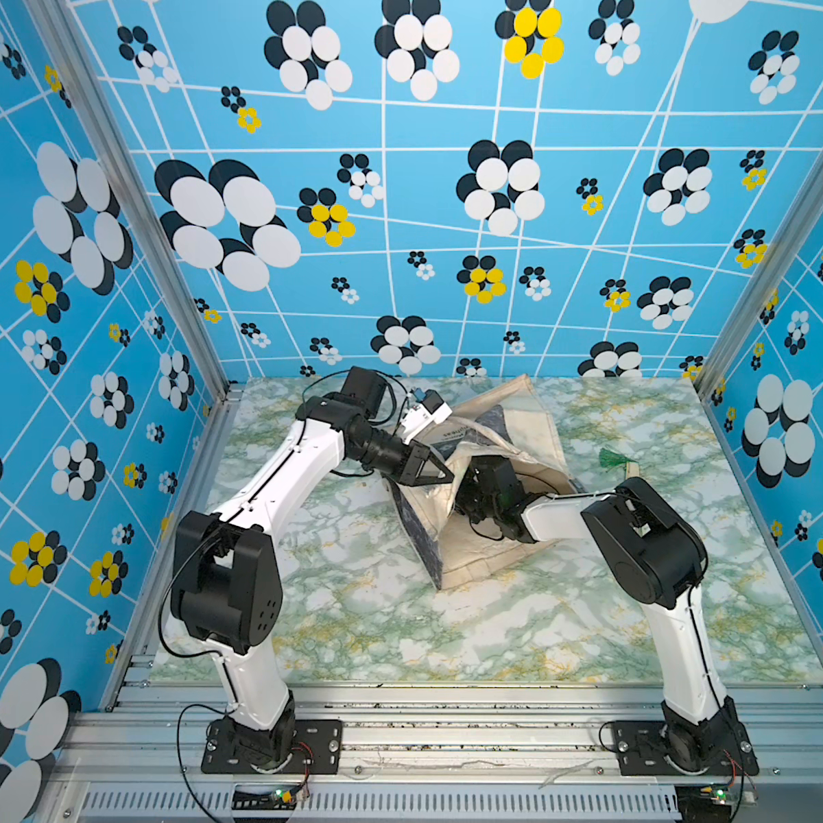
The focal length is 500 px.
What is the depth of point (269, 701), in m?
0.63
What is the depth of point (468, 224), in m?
0.96
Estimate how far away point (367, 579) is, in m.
0.92
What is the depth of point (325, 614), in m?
0.88
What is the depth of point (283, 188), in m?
0.91
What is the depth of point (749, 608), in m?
0.89
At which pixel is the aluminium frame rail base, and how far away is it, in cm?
(410, 752), 76.3 cm
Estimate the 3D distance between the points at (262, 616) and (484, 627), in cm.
47.7
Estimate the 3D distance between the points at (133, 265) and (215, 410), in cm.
41.3
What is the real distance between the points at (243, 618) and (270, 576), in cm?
4.4
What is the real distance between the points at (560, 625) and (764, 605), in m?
0.36
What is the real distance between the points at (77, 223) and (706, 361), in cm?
128.4
